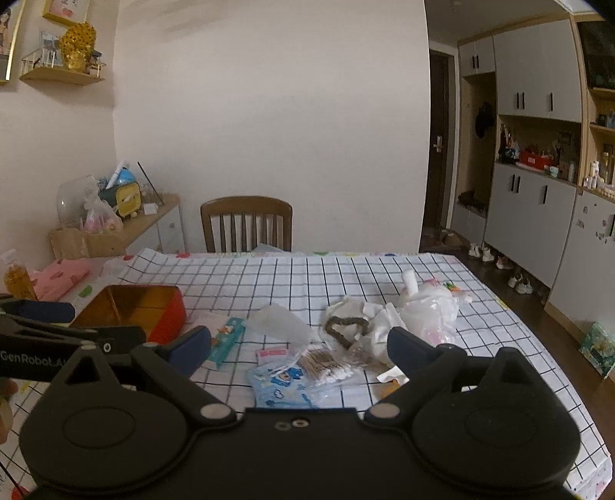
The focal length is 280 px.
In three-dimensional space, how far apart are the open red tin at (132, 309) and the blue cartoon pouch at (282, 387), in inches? 14.4 in
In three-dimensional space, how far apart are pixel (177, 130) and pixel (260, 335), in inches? 45.9 in
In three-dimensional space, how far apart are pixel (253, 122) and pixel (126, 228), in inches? 28.8 in
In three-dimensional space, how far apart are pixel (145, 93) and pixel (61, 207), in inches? 29.3 in
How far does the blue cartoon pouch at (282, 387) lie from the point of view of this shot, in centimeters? 35.4 cm
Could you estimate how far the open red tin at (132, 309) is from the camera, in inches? 20.1 in
